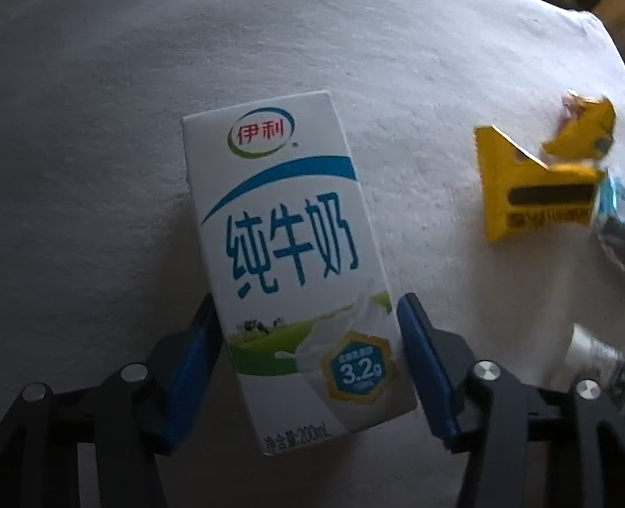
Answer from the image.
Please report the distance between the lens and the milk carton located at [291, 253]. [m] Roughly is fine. 0.11 m
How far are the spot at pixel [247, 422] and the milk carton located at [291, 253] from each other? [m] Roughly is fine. 0.08 m
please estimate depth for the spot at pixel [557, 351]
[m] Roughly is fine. 0.16 m
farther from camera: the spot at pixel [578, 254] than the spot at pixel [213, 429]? yes
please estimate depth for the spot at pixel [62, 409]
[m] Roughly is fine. 0.07 m
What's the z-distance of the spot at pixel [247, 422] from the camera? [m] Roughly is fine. 0.13 m
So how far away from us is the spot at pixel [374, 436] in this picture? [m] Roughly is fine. 0.14 m
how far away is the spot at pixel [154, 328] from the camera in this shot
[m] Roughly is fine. 0.13 m
